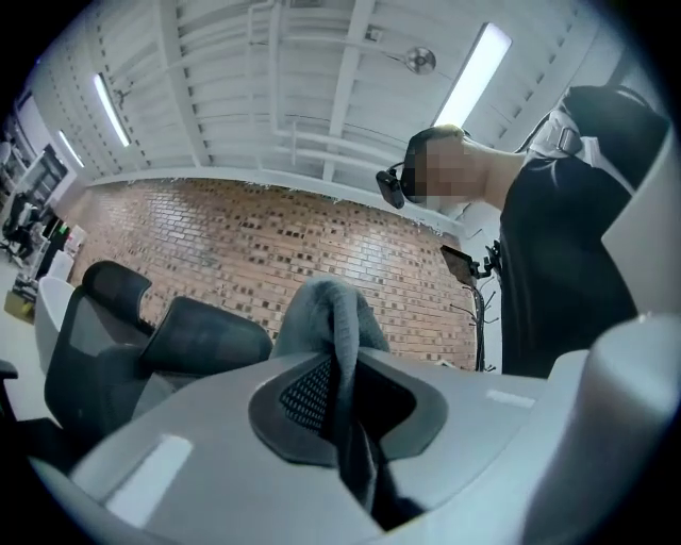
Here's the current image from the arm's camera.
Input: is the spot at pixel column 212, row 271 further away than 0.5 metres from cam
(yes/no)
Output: yes
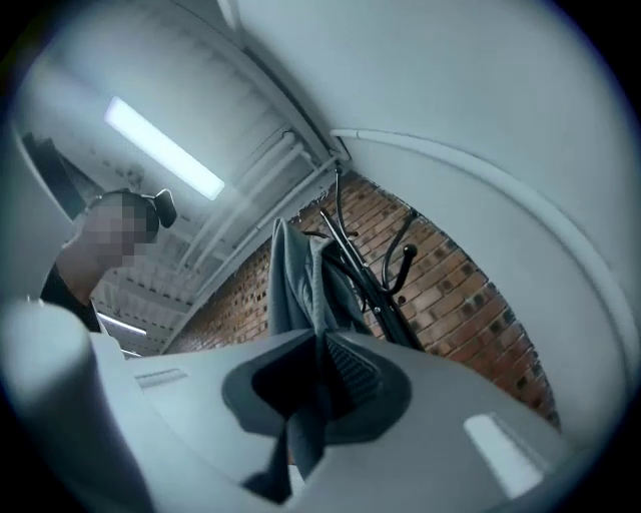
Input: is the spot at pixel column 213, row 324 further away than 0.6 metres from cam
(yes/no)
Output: yes
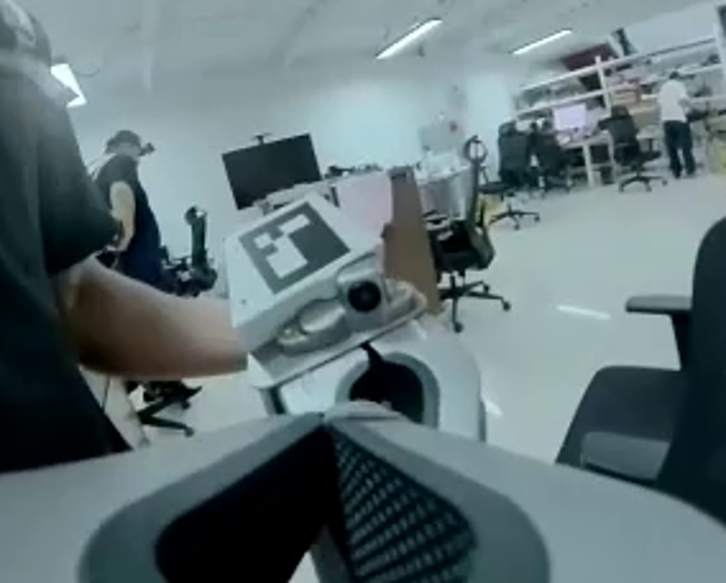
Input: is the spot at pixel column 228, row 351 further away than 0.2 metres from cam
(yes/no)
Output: yes
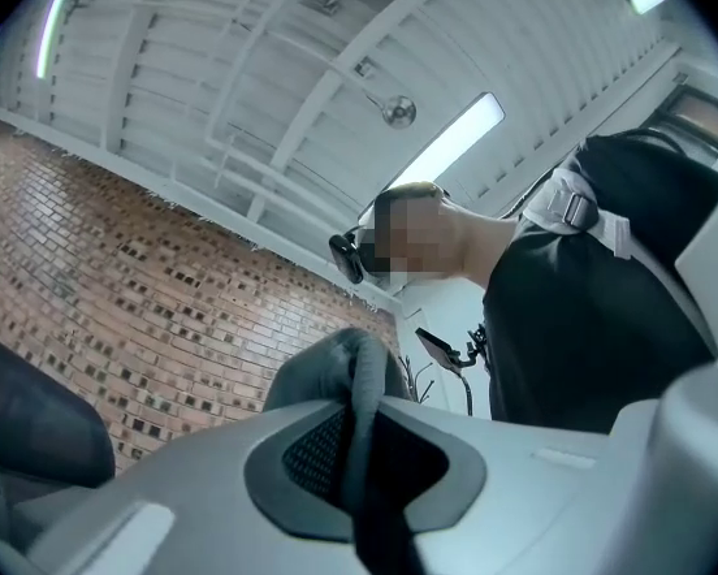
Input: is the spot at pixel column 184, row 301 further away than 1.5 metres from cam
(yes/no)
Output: no
